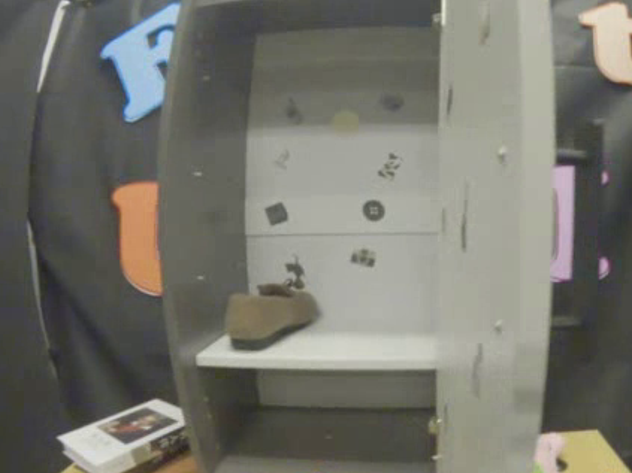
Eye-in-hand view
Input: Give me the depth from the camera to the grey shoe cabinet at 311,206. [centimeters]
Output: ~86.7cm
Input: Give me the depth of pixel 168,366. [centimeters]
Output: ~110.5cm
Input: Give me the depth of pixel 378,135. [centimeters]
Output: ~84.7cm
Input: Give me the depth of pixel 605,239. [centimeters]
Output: ~99.4cm
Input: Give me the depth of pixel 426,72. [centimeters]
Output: ~83.2cm
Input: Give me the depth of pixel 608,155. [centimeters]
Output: ~97.9cm
